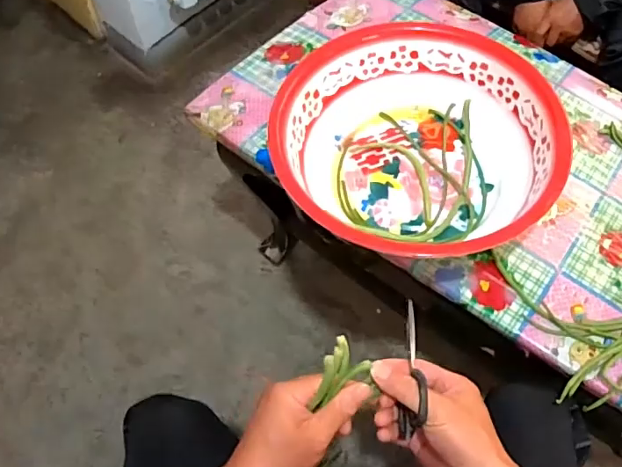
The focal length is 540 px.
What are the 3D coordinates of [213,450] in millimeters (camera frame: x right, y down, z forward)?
(-122, 246, 584)

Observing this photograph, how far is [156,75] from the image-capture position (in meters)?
1.541

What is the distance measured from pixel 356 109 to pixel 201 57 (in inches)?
39.32

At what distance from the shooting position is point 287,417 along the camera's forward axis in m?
0.431

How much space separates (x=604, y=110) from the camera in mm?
721

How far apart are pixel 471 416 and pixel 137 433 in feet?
1.312

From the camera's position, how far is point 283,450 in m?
0.421

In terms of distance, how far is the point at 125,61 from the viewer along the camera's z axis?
1580mm

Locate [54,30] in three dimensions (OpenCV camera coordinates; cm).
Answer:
(-92.7, -66.9, 163.3)

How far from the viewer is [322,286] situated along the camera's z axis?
1.185 m

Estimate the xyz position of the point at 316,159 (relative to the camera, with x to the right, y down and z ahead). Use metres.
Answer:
(0.007, -0.097, 0.710)

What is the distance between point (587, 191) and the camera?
2.174 feet

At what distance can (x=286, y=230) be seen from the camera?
1.124m

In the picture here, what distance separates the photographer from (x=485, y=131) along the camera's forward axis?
688 mm
